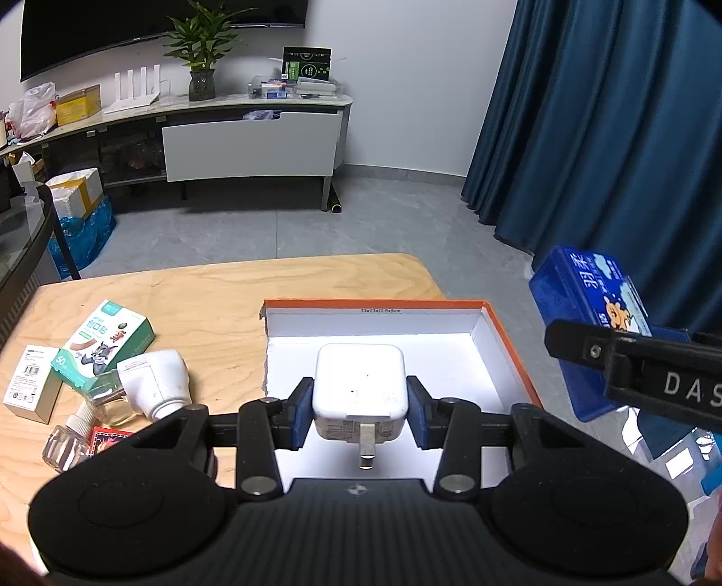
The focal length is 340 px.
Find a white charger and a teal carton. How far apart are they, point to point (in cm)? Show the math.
White charger: pixel (359, 385), depth ≈ 13.3 cm
Teal carton: pixel (113, 334), depth ≈ 25.6 cm
Gap across the image ≈ 23.3 cm
Depth gap = 25.6 - 13.3 = 12.3 cm
Straight-line distance = √(gap across the image² + depth gap²) = √(23.3² + 12.3²) = 26.3 cm
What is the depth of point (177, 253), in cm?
99.2
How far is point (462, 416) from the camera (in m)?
0.091
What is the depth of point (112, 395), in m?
0.203
